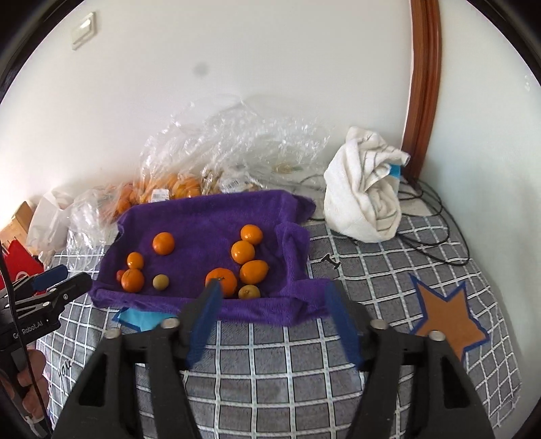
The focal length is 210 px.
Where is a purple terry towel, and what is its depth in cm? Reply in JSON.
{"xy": [205, 226], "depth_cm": 36.0}
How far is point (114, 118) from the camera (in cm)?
34.7
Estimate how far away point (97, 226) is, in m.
0.340
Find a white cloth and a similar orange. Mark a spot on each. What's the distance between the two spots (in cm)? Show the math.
White cloth: pixel (361, 205), depth ≈ 28.3 cm
Similar orange: pixel (226, 278), depth ≈ 25.2 cm
Offset across the image ≈ 20.9 cm
Depth offset = 28.3 - 25.2 = 3.1 cm
Straight-line distance = sqrt(offset across the image^2 + depth offset^2) = sqrt(20.9^2 + 3.1^2) = 21.1 cm
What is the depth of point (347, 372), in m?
0.188
